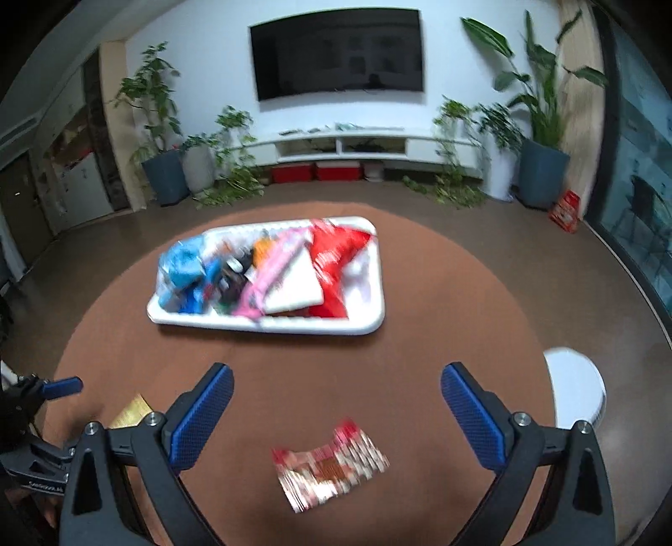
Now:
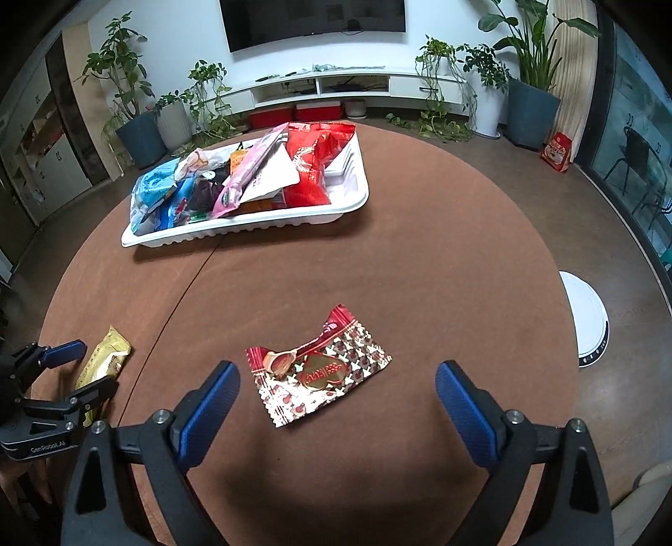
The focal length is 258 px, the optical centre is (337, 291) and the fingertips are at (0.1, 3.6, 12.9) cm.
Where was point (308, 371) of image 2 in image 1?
[320, 469]
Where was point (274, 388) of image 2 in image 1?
[292, 478]
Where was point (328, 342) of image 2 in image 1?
[337, 449]
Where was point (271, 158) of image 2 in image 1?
[295, 263]
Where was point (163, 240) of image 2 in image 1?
[190, 324]
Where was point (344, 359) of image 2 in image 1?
[350, 463]
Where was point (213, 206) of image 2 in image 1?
[238, 300]
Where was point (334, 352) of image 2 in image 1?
[343, 457]
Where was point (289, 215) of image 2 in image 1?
[309, 328]
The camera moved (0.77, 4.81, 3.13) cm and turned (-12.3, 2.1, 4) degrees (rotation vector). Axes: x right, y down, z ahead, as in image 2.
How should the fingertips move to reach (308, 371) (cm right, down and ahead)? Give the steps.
Same point in image 1: (320, 469)
Lens distortion: too large to triangulate
Depth by eye ≈ 14.1 cm
Right of the camera ≈ -1.6 cm
Down from the camera ≈ 4.6 cm
From the fingertips = (right, down, depth) - fingertips = (-1.6, 4.6, 14.1) - (0.1, 3.6, 12.9) = (-1.7, 1.0, 1.2) cm
Between the fingers? maybe
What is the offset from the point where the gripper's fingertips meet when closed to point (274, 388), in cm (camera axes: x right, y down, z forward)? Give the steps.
Same point in image 1: (292, 478)
Lens distortion: too large to triangulate
Depth by eye ≈ 13.3 cm
Right of the camera ≈ -3.5 cm
Down from the camera ≈ 5.4 cm
From the fingertips = (right, down, depth) - fingertips = (-3.5, 5.4, 13.3) - (0.1, 3.6, 12.9) = (-3.6, 1.8, 0.4) cm
Between the fingers? maybe
